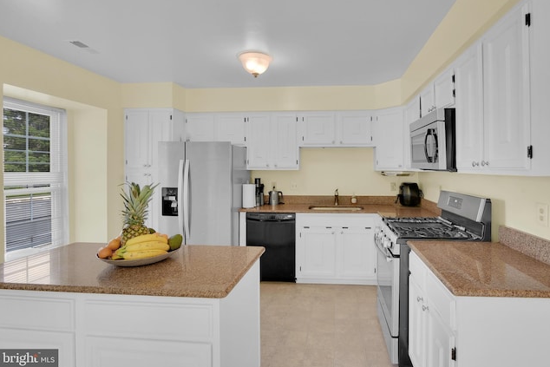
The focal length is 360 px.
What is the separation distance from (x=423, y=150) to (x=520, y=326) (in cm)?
160

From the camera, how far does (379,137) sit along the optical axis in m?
4.56

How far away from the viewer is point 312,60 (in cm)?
363

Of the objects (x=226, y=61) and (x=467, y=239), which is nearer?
(x=467, y=239)

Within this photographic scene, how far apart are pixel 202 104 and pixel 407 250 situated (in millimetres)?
3410

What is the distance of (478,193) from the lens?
2760 millimetres

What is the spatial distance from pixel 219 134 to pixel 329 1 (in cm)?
273

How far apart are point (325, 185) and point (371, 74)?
165 centimetres

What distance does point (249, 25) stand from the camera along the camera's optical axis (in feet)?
9.13

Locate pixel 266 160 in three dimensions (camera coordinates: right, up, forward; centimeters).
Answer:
(-11, 31, 474)

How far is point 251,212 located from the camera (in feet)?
14.5

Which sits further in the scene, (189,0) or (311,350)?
(311,350)

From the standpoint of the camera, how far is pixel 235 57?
3.55m

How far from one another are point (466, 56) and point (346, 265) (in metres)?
2.81

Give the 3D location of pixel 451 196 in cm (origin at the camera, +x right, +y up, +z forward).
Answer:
(151, -11, 304)

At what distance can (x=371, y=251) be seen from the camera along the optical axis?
432cm

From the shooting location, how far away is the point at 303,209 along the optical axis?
14.9 ft

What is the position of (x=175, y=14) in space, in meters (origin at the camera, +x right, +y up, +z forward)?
(-0.72, 1.23, 2.58)

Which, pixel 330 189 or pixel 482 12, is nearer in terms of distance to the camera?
pixel 482 12

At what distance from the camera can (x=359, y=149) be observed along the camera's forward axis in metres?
4.99

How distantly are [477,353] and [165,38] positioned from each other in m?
3.08

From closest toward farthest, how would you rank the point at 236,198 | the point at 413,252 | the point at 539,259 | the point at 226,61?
the point at 539,259
the point at 413,252
the point at 226,61
the point at 236,198

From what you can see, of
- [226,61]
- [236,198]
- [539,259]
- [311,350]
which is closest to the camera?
[539,259]
